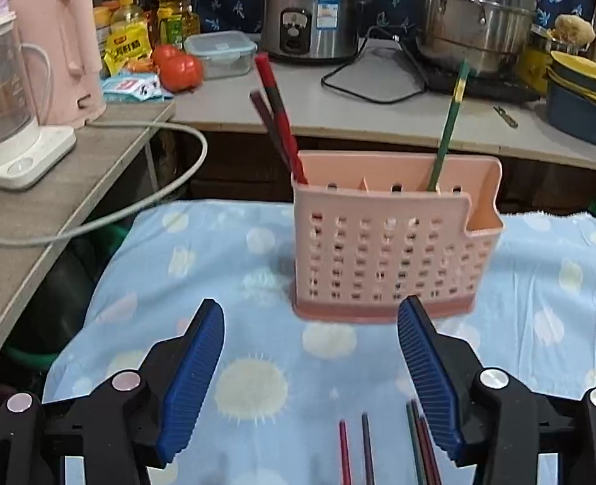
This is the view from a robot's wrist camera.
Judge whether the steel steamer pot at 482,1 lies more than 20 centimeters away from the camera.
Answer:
yes
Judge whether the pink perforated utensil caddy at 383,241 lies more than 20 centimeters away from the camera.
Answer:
yes
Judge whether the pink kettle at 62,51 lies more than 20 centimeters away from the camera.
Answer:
yes
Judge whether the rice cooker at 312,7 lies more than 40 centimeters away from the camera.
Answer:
yes
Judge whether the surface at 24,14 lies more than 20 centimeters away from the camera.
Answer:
yes
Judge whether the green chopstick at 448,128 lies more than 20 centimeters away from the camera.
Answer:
yes
